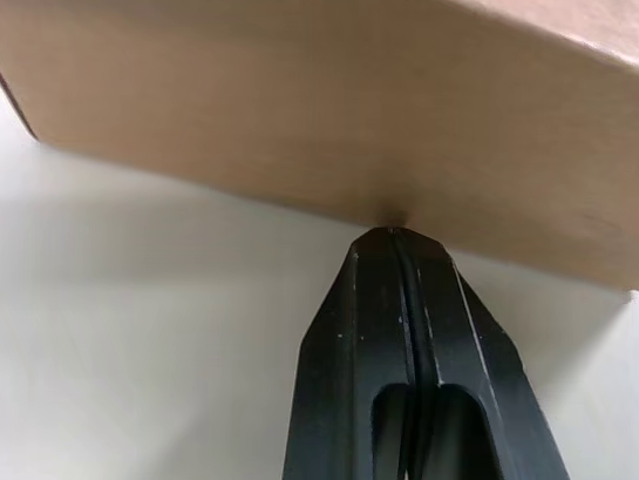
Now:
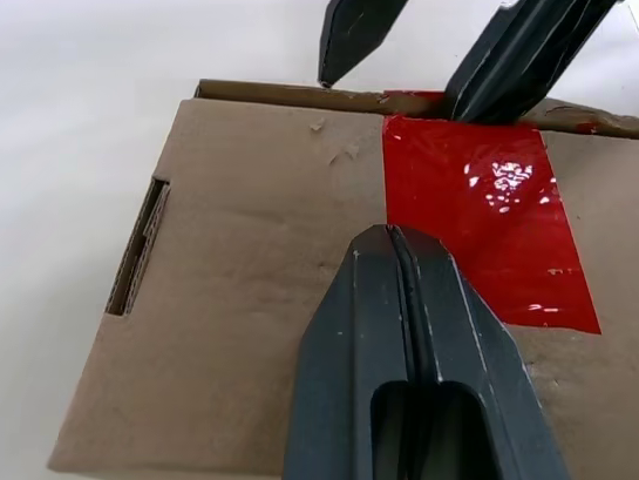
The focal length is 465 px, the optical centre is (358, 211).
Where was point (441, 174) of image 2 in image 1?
out of view
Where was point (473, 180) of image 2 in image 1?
out of view
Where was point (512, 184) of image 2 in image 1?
out of view
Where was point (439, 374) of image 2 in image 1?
on the gripper
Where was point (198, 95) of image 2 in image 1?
out of view
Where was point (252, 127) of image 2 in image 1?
out of view
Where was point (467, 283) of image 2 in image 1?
on the gripper
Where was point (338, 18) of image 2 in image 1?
out of view
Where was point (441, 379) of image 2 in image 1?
on the gripper
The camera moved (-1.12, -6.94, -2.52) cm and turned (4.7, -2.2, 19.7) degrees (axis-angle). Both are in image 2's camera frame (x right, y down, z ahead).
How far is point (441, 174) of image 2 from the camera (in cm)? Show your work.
Match in image 1: out of view, so can't triangulate
Estimated depth ≈ 11.7 cm
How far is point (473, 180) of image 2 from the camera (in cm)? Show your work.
Match in image 1: out of view, so can't triangulate
Estimated depth ≈ 11.7 cm
